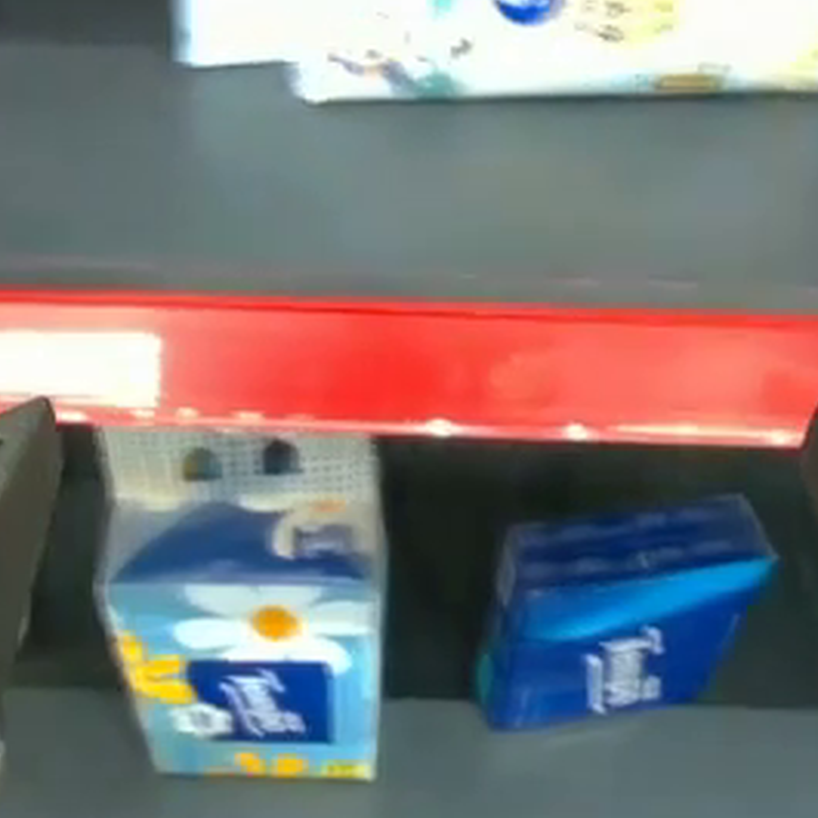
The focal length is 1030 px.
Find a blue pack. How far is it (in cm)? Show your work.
Pixel: (618, 609)
Edge pixels: (488, 632), (760, 592)
Size in pixels = sqrt((760 - 488)^2 + (632 - 592)^2) = 275 px
Real size: about 15.4 cm
Distance from the camera = focal length * real size / size in pixels = 1030 * 15.4 / 275 = 57.7 cm
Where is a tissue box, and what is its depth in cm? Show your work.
Pixel: (245, 640)
Edge pixels: (99, 601), (379, 609)
Size in pixels = sqrt((379 - 99)^2 + (609 - 601)^2) = 280 px
Real size: about 13.5 cm
Distance from the camera = focal length * real size / size in pixels = 1030 * 13.5 / 280 = 49.7 cm
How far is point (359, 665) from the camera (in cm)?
52.6
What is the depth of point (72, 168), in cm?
33.3
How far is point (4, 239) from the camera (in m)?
0.305
